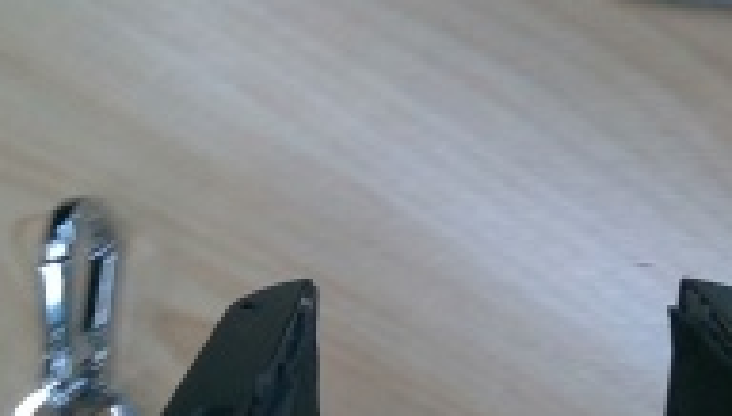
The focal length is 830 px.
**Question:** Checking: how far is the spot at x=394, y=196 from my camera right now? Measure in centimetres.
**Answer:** 19cm

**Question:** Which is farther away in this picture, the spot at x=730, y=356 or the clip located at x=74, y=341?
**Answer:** The clip located at x=74, y=341

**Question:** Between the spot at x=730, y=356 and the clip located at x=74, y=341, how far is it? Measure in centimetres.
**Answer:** 14cm

